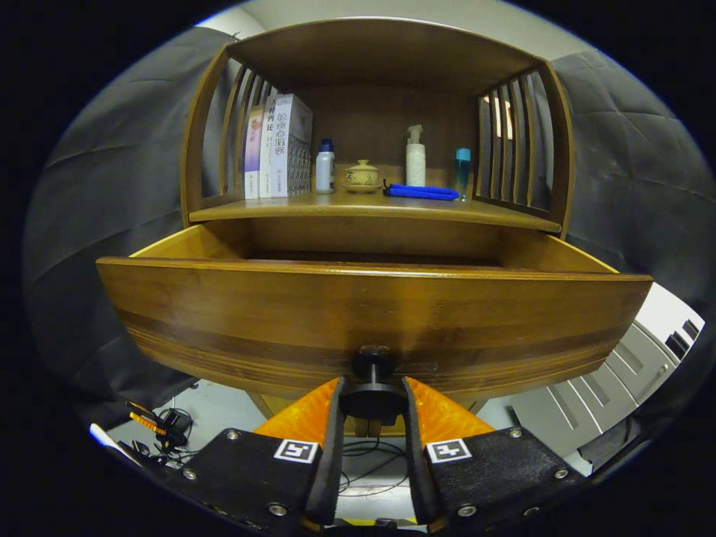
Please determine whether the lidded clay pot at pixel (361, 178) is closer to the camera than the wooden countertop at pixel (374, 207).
No.
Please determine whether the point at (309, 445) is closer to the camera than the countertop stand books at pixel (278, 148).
Yes.
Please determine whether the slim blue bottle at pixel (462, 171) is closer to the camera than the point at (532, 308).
No.
